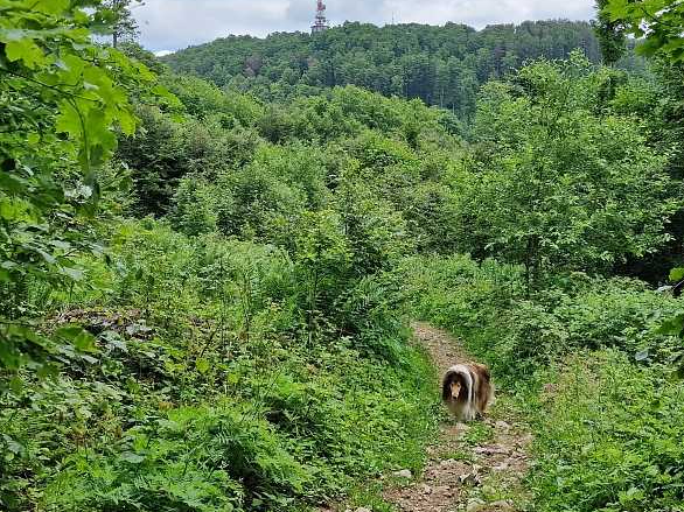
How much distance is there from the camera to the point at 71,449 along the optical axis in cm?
552

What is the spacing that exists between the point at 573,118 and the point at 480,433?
9405 millimetres

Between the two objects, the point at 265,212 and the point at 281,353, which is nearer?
the point at 281,353

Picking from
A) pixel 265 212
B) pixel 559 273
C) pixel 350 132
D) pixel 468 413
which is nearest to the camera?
pixel 468 413

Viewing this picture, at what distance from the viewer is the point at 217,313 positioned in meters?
8.38

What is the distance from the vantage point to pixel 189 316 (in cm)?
804

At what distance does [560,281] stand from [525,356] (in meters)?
2.99

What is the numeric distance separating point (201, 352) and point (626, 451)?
15.6 ft

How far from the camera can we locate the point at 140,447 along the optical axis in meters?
5.31

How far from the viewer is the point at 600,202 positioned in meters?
15.2

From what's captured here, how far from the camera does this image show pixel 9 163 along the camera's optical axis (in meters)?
2.41

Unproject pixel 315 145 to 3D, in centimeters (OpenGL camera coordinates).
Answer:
(-153, 677, -3618)

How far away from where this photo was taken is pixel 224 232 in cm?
2013

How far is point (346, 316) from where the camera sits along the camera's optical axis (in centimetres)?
1078

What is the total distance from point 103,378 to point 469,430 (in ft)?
16.9

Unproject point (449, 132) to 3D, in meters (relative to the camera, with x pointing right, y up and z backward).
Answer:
(14.34, 16.42, -77.62)

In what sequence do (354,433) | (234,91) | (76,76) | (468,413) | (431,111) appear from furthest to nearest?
(431,111) → (234,91) → (468,413) → (354,433) → (76,76)

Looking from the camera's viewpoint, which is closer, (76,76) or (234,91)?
(76,76)

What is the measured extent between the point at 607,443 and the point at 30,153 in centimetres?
596

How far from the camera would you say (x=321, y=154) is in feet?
108

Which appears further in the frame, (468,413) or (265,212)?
(265,212)

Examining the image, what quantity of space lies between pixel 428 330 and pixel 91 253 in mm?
14335

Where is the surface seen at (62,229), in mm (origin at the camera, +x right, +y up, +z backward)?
(-1647, 176, -3729)
